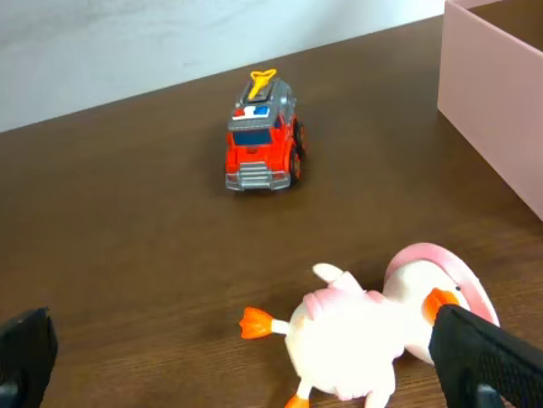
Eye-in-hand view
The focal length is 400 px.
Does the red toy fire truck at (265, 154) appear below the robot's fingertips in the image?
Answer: no
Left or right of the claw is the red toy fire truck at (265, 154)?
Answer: right
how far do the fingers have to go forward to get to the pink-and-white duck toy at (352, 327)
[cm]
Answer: 7.2
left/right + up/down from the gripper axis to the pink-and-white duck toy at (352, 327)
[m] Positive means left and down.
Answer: [-0.052, 0.073]
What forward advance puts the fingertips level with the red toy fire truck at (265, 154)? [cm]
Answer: 23.3
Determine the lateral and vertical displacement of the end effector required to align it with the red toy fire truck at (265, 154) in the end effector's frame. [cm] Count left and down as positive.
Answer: [-1.6, 4.7]
